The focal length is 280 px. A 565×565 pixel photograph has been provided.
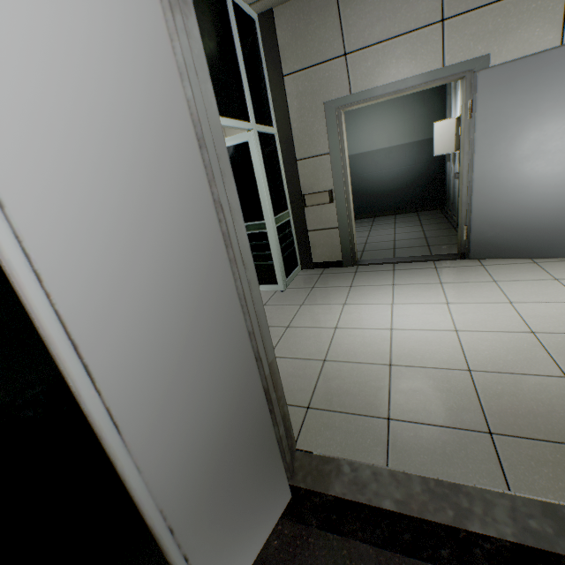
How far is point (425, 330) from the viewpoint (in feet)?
7.94

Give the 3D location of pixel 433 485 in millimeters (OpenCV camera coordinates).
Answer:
(699, 939, 1304)

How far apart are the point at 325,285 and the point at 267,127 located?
2140mm

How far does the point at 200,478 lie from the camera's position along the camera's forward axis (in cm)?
91

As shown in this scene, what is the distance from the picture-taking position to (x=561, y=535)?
3.50 ft

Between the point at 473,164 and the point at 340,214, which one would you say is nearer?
the point at 473,164

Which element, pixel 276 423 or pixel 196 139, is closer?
pixel 196 139

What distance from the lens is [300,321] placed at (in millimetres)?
2971

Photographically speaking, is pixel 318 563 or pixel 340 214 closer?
pixel 318 563

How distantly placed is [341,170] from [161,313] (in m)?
3.56

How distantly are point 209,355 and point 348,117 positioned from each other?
7395 mm

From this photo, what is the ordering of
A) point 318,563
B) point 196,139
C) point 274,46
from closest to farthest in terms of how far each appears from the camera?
point 196,139, point 318,563, point 274,46

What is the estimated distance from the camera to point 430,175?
6.63 metres

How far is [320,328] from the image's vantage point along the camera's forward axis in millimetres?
2764

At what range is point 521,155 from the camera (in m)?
2.97

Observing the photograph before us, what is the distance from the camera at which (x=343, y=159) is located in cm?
372

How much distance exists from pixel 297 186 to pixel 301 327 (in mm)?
2188

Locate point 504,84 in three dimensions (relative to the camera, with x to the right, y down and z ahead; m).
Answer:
(2.22, -1.98, 2.83)

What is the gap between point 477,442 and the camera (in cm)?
145

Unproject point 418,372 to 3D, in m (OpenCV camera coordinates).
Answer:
(0.95, 0.63, 1.98)

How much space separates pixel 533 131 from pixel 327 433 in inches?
138

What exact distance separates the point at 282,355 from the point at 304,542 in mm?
1365

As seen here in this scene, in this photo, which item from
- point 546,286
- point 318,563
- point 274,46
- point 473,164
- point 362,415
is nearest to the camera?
point 318,563
